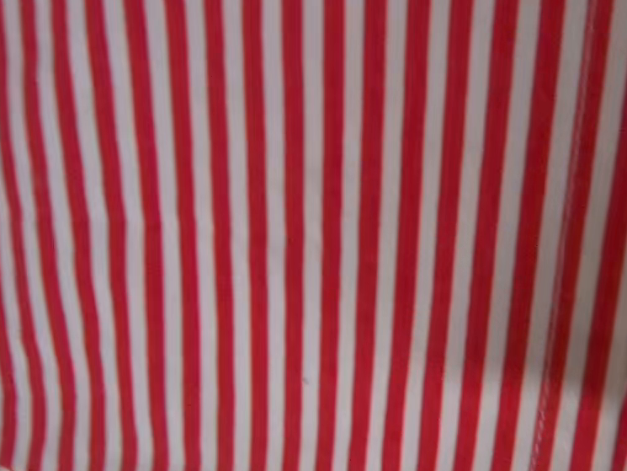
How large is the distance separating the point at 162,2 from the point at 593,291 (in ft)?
0.38

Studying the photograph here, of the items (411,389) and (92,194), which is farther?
(92,194)

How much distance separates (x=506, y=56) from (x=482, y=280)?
4.6cm

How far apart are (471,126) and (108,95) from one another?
0.09m

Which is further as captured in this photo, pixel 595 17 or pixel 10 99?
pixel 10 99

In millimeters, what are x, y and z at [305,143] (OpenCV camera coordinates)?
(0, -20, 138)

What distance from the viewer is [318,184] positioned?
138mm

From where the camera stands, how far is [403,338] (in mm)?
138

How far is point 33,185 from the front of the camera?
165 millimetres

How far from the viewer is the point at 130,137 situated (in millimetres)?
154

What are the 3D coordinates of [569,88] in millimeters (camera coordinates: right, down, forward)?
(55, -29, 115)

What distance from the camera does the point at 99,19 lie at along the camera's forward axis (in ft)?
0.49

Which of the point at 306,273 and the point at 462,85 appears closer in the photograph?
the point at 462,85

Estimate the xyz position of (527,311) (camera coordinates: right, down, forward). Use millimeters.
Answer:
(51, 17, 126)

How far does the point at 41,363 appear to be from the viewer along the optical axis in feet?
0.58

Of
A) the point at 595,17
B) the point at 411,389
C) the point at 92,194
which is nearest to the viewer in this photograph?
the point at 595,17

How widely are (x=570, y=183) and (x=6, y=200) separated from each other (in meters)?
0.14

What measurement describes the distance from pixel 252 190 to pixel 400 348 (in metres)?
0.05

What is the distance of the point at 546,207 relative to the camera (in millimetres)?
120

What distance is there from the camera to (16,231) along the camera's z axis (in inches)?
6.67

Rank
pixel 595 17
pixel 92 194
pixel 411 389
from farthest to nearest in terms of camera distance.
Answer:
1. pixel 92 194
2. pixel 411 389
3. pixel 595 17

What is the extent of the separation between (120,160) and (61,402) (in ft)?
0.23

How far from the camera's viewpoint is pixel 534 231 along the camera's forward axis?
0.401ft
